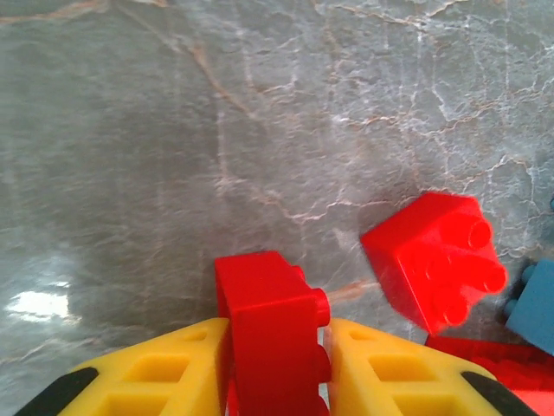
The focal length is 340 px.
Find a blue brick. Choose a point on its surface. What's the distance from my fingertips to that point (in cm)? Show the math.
Where the fingertips would meet: pixel (277, 335), depth ≈ 9.4 cm
Blue brick: pixel (531, 312), depth ≈ 12.9 cm
Forward = object depth − fingertip depth = 12.9 − 9.4 = 3.5 cm
Right of the fingertips ≈ 9.8 cm
Down from the fingertips ≈ 0.5 cm
Distance = √(forward² + right² + down²) = √(3.5² + 9.8² + 0.5²) = 10.4 cm
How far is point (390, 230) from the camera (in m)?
0.107
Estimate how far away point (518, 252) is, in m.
0.137
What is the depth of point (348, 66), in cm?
10.0
